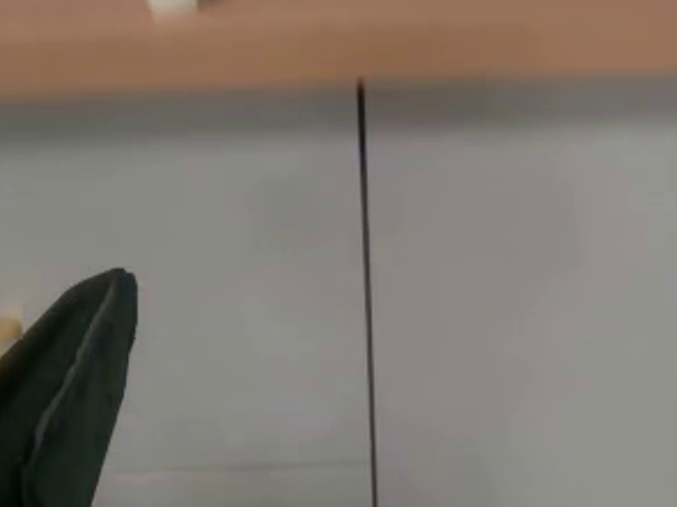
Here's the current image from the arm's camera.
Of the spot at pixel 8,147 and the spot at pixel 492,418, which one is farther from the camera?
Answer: the spot at pixel 492,418
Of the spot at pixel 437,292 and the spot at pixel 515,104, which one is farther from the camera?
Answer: the spot at pixel 437,292
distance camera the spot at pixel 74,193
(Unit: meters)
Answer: 0.255 m
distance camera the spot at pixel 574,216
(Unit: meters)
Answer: 0.262 m
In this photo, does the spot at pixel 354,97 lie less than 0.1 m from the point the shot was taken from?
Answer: no
